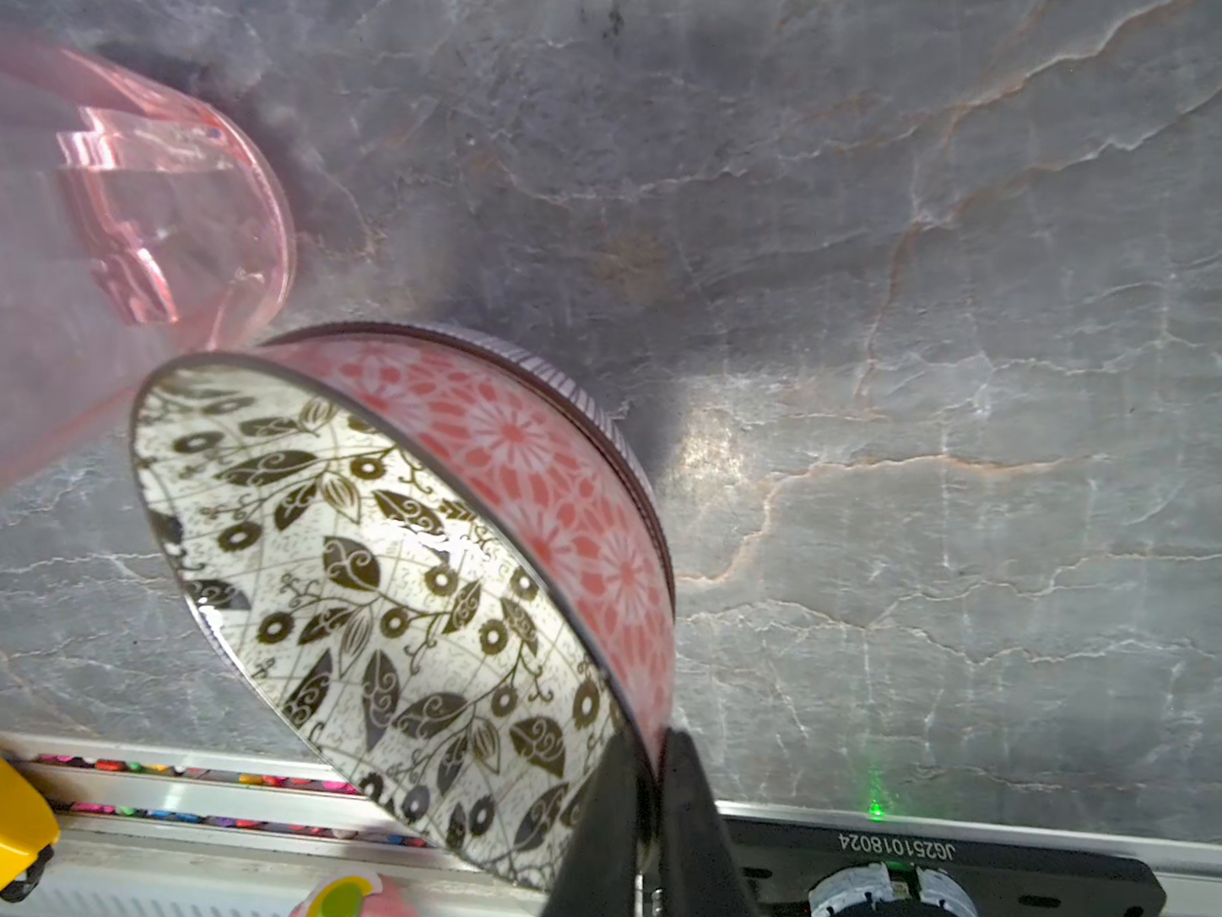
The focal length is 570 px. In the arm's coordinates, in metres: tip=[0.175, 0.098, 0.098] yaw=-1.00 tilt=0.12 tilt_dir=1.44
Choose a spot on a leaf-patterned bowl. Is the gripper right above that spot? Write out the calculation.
Leaf-patterned bowl: at (389, 585)
Spot straight below the gripper: (667, 501)
Error right in the picture ~ -0.073 m
Error up in the picture ~ -0.008 m
Picture right, in the arm's axes = (cos(yaw), sin(yaw)) = (cos(-1.00), sin(-1.00)) = (0.540, -0.841)
Picture up, in the arm's axes = (-sin(yaw), cos(yaw)) = (0.841, 0.540)
Move = error right * picture right + error up * picture up = -0.073 * (0.540, -0.841) + (-0.008) * (0.841, 0.540) = (-0.046, 0.057) m
New position = tip + move = (0.175, 0.098) + (-0.046, 0.057) = (0.129, 0.155) m
Length of the move = sqrt((-0.046)**2 + 0.057**2) = 0.073 m
Lined up (within 0.02 m)? 0.073 >= 0.02, so no
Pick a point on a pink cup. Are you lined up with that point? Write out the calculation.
Pink cup: at (2, 260)
Spot straight below the gripper: (667, 501)
Error right in the picture ~ -0.092 m
Error up in the picture ~ 0.075 m
Picture right, in the arm's axes = (cos(yaw), sin(yaw)) = (cos(-1.00), sin(-1.00)) = (0.540, -0.841)
Picture up, in the arm's axes = (-sin(yaw), cos(yaw)) = (0.841, 0.540)
Move = error right * picture right + error up * picture up = -0.092 * (0.540, -0.841) + 0.075 * (0.841, 0.540) = (0.013, 0.118) m
New position = tip + move = (0.175, 0.098) + (0.013, 0.118) = (0.188, 0.216) m
Length of the move = sqrt(0.013**2 + 0.118**2) = 0.119 m
Lined up (within 0.02 m)? 0.119 >= 0.02, so no
